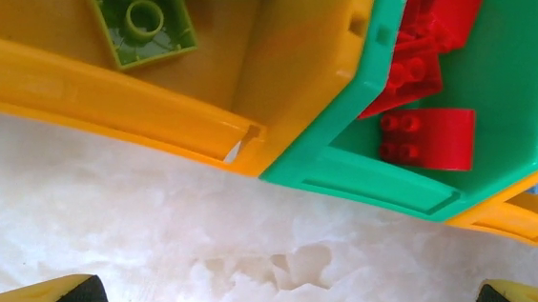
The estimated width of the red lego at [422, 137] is 3.2cm.
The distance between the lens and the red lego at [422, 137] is 20.3cm.
